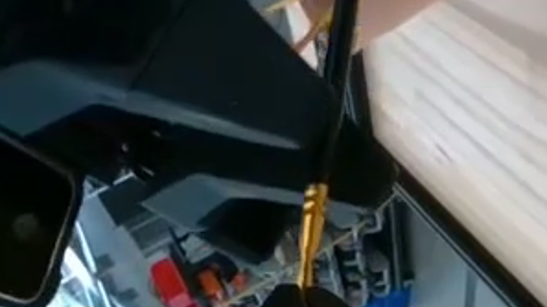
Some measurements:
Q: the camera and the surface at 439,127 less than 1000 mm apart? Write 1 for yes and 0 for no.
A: 1
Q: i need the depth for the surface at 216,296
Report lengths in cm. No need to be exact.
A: ~299 cm
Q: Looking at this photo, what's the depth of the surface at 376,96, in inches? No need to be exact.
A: ~26 in
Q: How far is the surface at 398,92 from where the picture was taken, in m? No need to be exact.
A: ~0.60 m
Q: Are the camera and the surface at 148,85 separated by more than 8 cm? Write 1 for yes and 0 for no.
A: 1
